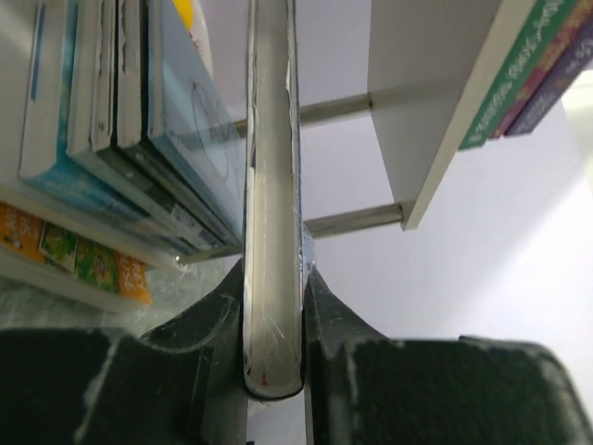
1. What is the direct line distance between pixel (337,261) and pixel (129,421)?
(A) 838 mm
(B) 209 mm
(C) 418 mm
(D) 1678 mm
A
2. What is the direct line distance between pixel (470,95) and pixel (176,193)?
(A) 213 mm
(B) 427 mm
A
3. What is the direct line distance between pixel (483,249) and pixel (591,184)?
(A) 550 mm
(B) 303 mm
B
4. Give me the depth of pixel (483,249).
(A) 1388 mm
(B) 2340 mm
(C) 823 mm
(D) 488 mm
C
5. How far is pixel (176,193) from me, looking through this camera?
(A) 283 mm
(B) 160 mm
A
